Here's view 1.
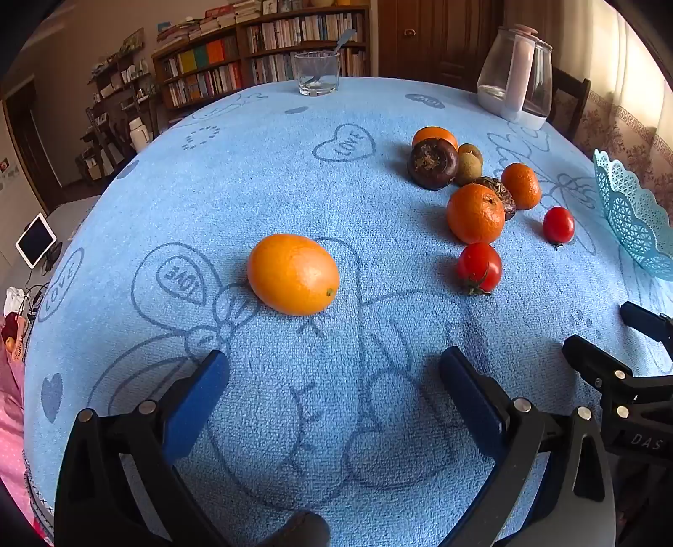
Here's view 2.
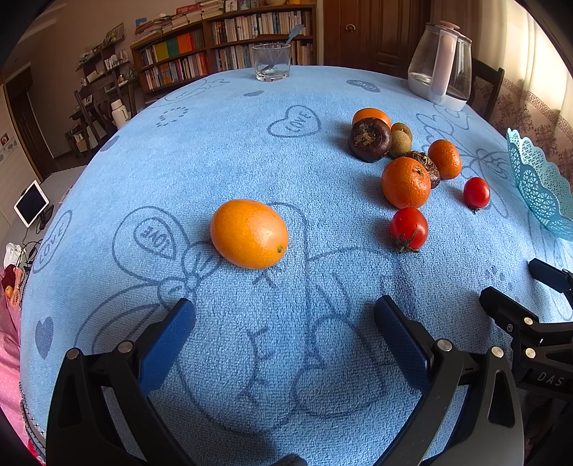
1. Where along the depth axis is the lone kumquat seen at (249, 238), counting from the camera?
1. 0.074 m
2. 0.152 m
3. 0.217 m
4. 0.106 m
4. 0.106 m
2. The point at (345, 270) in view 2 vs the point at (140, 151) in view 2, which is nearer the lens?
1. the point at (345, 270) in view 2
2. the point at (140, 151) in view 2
1. the point at (345, 270) in view 2
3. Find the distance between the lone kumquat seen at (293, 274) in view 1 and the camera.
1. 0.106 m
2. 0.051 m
1. 0.106 m
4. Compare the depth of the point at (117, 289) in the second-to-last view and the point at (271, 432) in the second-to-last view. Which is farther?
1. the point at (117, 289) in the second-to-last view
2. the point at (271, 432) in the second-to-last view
1. the point at (117, 289) in the second-to-last view
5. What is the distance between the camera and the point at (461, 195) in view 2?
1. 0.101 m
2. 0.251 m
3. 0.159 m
3. 0.159 m
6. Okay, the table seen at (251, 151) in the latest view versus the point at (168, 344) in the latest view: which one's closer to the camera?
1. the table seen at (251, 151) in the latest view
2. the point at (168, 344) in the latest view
2. the point at (168, 344) in the latest view
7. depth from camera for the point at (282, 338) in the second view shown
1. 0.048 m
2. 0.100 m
2. 0.100 m
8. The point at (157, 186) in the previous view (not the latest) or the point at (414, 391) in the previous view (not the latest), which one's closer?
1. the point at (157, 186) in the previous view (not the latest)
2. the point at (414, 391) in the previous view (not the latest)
2. the point at (414, 391) in the previous view (not the latest)
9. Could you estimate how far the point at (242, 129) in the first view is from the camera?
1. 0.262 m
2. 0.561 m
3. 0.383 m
1. 0.262 m
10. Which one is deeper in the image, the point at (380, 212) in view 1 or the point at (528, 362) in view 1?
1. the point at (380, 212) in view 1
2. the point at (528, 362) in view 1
1. the point at (380, 212) in view 1
